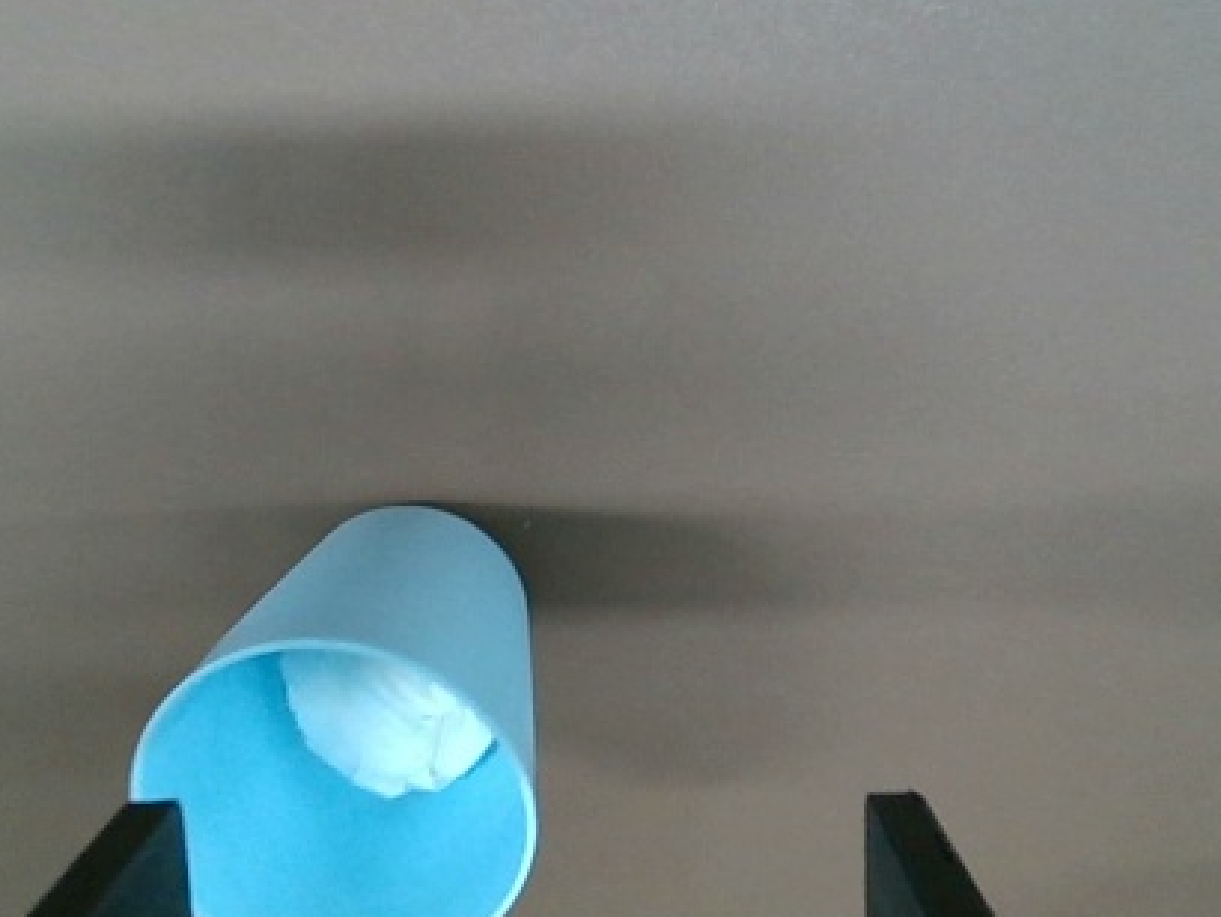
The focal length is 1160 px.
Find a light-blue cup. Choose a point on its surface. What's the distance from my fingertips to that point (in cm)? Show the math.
Where the fingertips would meet: pixel (529, 811), depth ≈ 16.4 cm
Light-blue cup: pixel (317, 876), depth ≈ 25.1 cm
Forward = object depth − fingertip depth = 25.1 − 16.4 = 8.7 cm
Right of the fingertips ≈ -5.2 cm
Down from the fingertips ≈ 4.6 cm
Total distance = √(forward² + right² + down²) = √(8.7² + (-5.2)² + 4.6²) = 11.1 cm
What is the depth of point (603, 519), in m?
0.28
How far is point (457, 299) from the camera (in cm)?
26.5
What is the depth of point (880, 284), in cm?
25.9
